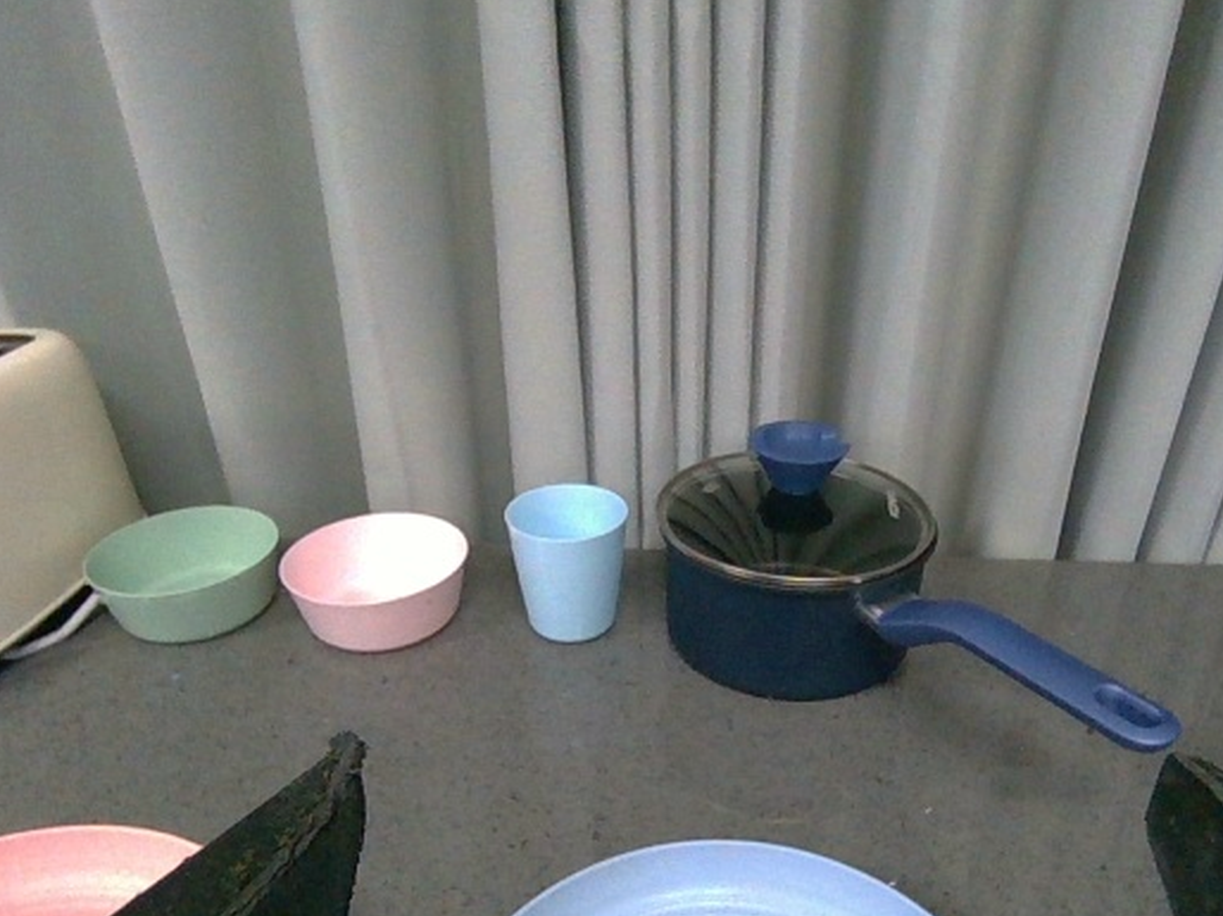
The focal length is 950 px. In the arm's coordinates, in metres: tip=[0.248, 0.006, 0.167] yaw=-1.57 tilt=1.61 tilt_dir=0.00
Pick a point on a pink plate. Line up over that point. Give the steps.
Pink plate: at (1, 902)
Spot straight below the gripper: below the picture
Gap right in the picture ≈ -0.295 m
Gap up in the picture ≈ 0.203 m
Picture right, in the arm's axes = (cos(yaw), sin(yaw)) = (cos(-1.57), sin(-1.57)) = (0.001, -1.000)
Picture up, in the arm's axes = (-sin(yaw), cos(yaw)) = (1.000, 0.001)
Move = gap right × picture right + gap up × picture up = -0.295 × (0.001, -1.000) + 0.203 × (1.000, 0.001) = (0.203, 0.295) m
Target = tip + move = (0.248, 0.006) + (0.203, 0.295) = (0.451, 0.301) m
Distance to move = √(0.203² + 0.295²) = 0.358 m
Lined up before moving (within 0.02 m)? 0.358 ≥ 0.02, so no
